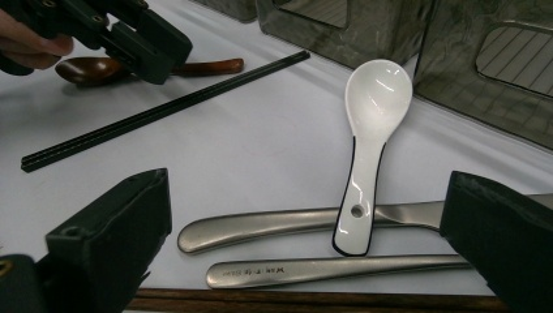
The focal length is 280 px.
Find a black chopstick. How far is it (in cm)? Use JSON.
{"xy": [54, 153], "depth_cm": 21.3}
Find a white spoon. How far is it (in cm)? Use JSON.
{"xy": [378, 88], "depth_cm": 18.9}
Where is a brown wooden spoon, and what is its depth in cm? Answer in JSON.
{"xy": [86, 71], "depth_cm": 26.0}
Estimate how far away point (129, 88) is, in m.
0.261
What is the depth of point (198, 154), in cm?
19.2
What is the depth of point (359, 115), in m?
0.180
